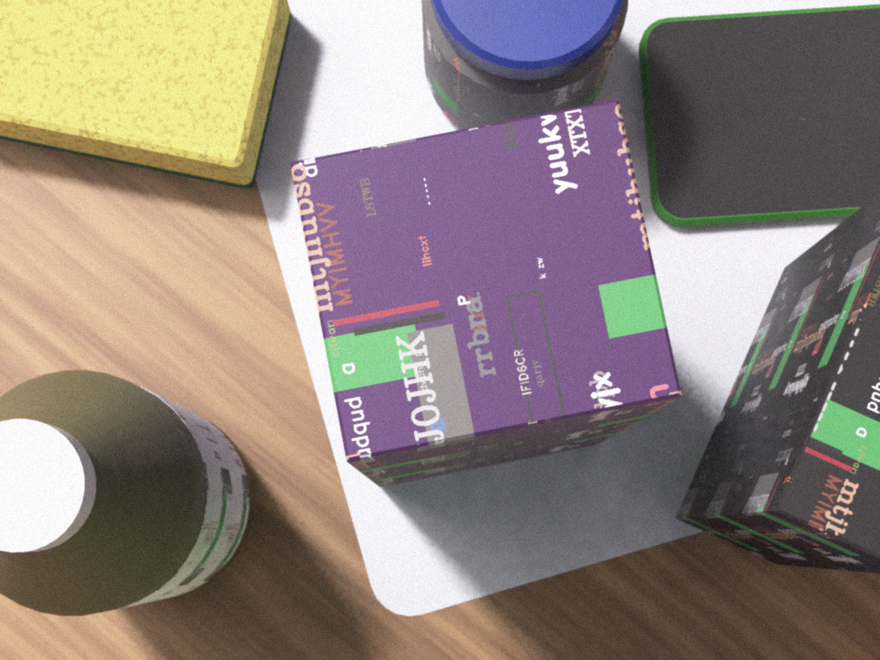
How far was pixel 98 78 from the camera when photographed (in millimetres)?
550

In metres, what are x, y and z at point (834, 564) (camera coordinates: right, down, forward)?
(0.110, 0.065, 0.468)

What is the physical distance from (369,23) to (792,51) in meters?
0.147

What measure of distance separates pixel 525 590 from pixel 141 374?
0.150 m

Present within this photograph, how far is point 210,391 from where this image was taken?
0.576m

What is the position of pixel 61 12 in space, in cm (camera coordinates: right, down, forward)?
(-12.4, -10.4, 55.3)

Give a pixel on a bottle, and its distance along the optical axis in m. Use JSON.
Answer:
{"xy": [113, 496], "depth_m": 0.407}

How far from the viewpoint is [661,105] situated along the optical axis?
57.9 centimetres

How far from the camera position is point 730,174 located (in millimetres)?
576

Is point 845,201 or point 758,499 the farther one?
point 845,201

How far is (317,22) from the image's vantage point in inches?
23.28

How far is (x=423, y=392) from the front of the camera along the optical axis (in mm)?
374

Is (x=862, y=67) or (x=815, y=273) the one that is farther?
(x=862, y=67)

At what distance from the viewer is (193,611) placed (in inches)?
22.31

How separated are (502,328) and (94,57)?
0.768 feet

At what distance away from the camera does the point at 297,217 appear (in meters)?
0.583

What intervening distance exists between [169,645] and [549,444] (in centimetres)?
16.1

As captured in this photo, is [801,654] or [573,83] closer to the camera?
[573,83]
